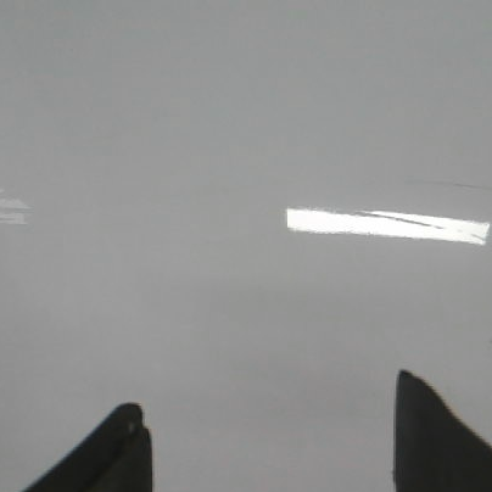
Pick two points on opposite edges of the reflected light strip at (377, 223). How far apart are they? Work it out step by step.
Actual span ~ 13.0 cm
Edges: (286, 217), (489, 232)
Apparent span = sqrt((489 - 286)**2 + (232 - 217)**2) = 204 px
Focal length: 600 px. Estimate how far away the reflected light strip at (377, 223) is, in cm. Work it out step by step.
Depth = focal length * actual span / apparent span = 600 * 13.0 / 204 = 38.2 cm
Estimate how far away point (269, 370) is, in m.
0.403
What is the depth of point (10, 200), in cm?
42.2
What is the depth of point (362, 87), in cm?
38.9
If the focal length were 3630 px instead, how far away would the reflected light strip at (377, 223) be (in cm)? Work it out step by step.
Depth = focal length * actual span / apparent span = 3630 * 13.0 / 204 = 231.3 cm
